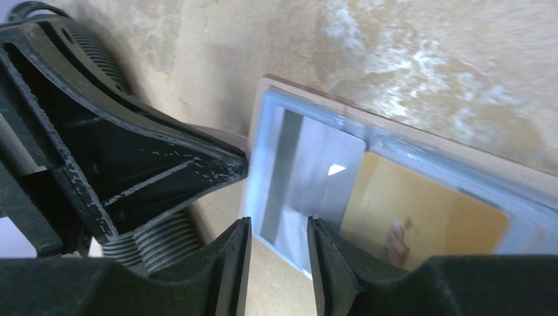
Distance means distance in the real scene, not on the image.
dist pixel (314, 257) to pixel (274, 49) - 11.2 cm.
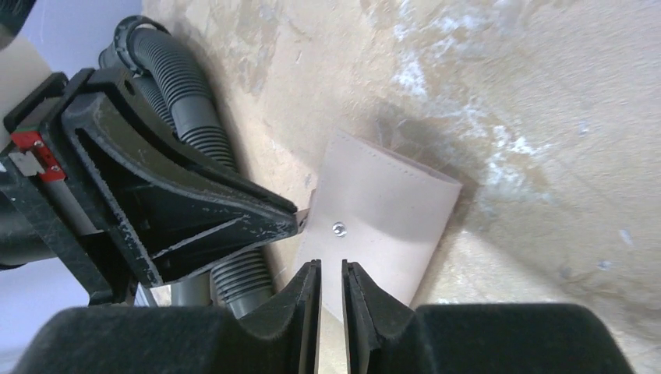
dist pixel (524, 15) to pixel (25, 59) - 20.5 cm.
